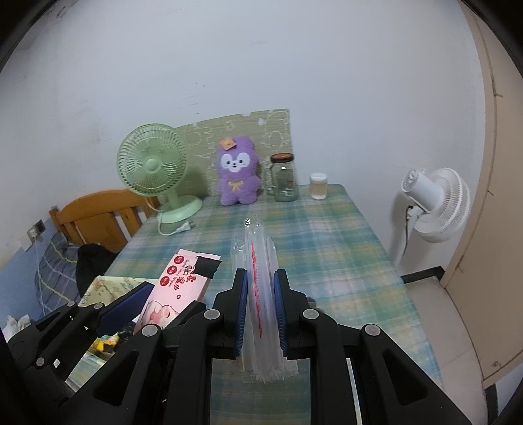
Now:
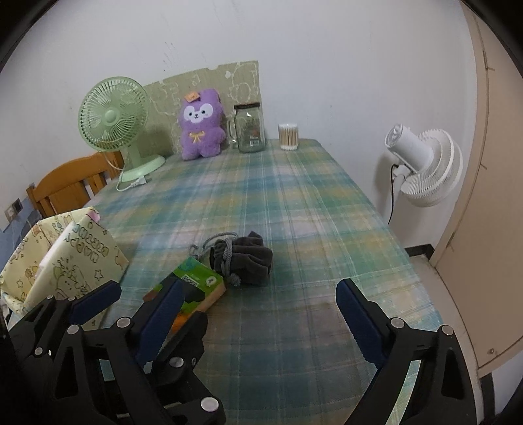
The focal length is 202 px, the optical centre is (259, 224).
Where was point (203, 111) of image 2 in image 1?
[240, 161]
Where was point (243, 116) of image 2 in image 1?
[279, 169]
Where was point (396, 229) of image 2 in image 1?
[410, 256]
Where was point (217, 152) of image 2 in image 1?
[254, 199]
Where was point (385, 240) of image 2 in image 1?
[398, 293]
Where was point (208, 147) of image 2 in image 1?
[246, 195]
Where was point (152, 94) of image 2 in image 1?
[187, 137]
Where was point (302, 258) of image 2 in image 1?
[341, 312]
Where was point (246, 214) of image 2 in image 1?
[295, 274]
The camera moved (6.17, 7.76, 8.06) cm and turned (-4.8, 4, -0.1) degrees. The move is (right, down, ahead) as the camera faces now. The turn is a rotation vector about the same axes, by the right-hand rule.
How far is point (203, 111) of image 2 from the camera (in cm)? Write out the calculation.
Same point in image 1: (240, 161)
Lens distortion: too large to triangulate
Depth by eye ≈ 49.8 cm
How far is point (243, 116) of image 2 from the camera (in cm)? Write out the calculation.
Same point in image 1: (279, 169)
Lens distortion: too large to triangulate
Depth by eye ≈ 48.3 cm
